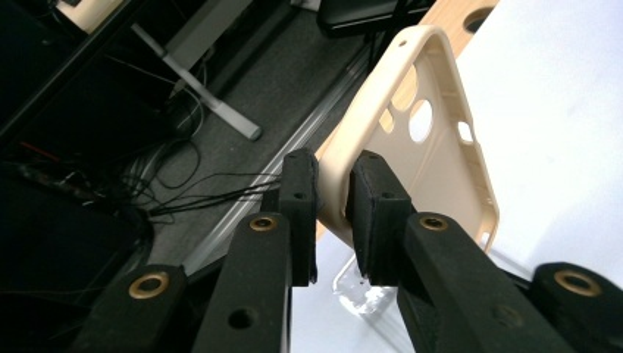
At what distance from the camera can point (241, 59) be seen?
1.75 metres

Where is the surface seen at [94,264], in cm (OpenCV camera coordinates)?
(-86.1, 34.7, 125.7)

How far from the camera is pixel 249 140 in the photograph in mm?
1439

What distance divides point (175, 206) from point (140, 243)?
0.696 ft

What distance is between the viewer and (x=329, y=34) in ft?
3.01

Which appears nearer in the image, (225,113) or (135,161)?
(225,113)

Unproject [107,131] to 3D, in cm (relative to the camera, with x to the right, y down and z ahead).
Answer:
(-91.7, -20.3, 142.8)

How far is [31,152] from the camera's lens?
1.38m

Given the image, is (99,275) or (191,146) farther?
(191,146)

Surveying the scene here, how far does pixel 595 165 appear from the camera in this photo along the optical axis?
281mm

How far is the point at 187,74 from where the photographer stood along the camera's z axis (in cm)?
143.4

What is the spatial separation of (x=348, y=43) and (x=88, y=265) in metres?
1.43

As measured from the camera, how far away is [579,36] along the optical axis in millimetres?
339

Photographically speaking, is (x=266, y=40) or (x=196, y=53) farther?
(x=266, y=40)

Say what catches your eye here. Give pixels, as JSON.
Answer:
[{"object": "case", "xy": [412, 140]}]

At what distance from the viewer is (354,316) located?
0.31 meters

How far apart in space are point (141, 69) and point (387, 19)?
1216 millimetres
